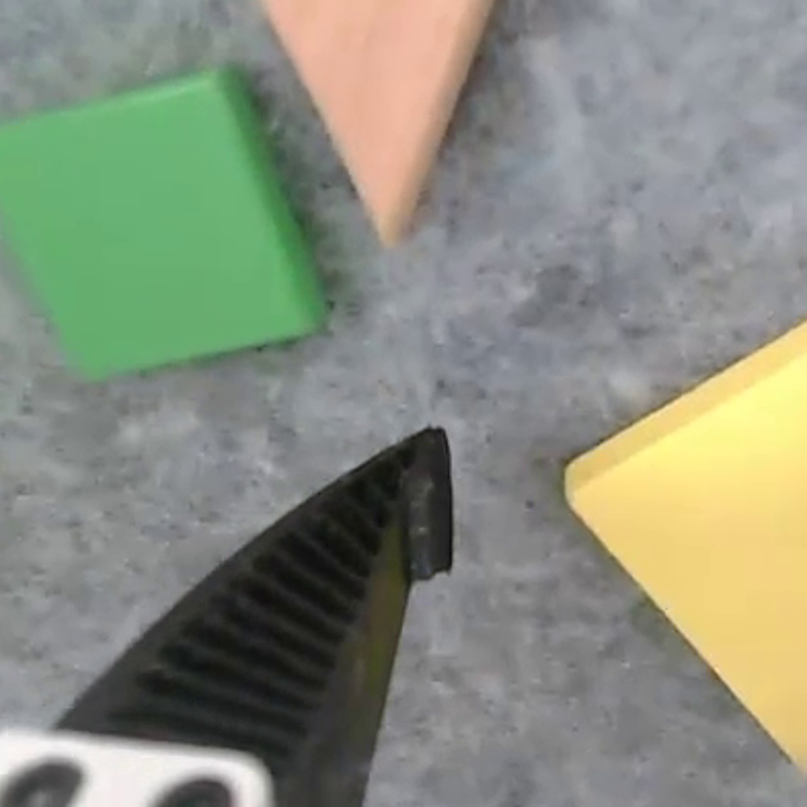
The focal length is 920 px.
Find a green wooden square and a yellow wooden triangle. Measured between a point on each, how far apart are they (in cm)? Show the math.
Green wooden square: pixel (152, 231), depth ≈ 11.9 cm
Yellow wooden triangle: pixel (762, 500), depth ≈ 13.3 cm
Gap in the image plane ≈ 9.0 cm
Depth gap = 13.3 - 11.9 = 1.4 cm
Distance = √(gap in the image plane² + depth gap²) = √(9.0² + 1.4²) = 9.1 cm
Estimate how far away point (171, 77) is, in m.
0.120
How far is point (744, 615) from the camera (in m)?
0.142
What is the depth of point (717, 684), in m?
0.161
